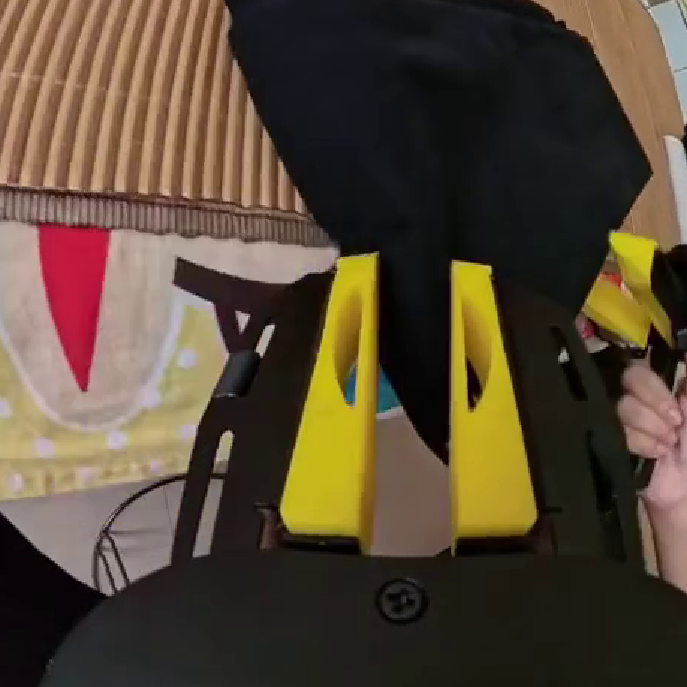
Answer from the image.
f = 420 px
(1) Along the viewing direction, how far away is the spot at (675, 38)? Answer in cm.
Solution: Close to 120.8 centimeters.
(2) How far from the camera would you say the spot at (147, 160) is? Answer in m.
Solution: Looks like 0.145 meters.
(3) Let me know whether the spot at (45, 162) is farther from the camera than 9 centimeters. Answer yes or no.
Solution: yes
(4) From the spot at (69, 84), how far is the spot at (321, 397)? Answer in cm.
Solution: I get 15.0 centimeters.
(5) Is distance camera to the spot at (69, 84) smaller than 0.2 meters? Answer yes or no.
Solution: yes
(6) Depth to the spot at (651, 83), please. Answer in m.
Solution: 0.616 meters or so.
